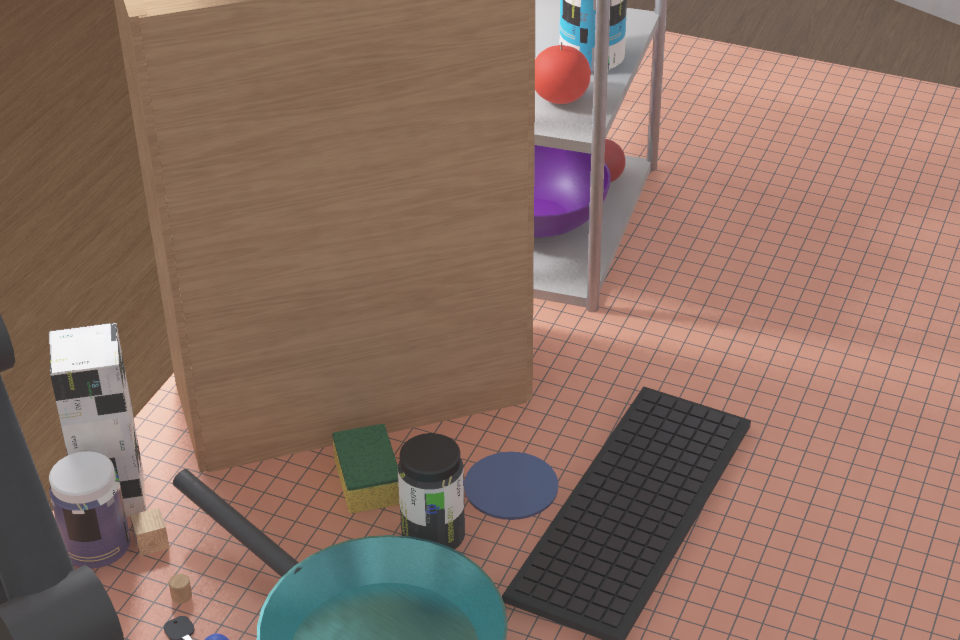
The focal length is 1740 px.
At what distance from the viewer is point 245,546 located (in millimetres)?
1750

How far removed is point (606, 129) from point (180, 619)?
2.408ft

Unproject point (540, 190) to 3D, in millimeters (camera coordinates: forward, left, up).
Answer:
(2276, -79, 170)

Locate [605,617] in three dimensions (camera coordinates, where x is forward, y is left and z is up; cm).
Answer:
(170.1, -12.3, -29.2)

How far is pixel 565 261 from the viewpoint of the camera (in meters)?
2.17

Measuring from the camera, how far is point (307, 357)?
184.1 centimetres

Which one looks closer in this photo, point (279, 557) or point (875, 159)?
point (279, 557)

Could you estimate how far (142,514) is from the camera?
1.80m

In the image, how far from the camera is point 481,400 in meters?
1.96

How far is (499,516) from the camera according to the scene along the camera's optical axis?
1831 mm

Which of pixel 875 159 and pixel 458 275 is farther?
pixel 875 159

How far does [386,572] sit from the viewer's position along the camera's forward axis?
1757 millimetres

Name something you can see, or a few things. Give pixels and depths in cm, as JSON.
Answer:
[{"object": "sponge", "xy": [366, 468], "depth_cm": 183.8}, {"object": "box", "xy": [97, 403], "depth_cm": 174.1}]

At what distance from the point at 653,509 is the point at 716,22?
280.7 centimetres

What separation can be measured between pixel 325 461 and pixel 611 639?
1.309 ft

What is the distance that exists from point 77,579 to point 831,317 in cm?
121.4

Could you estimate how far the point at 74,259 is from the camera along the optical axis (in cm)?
365.7

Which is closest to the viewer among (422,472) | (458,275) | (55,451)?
(422,472)
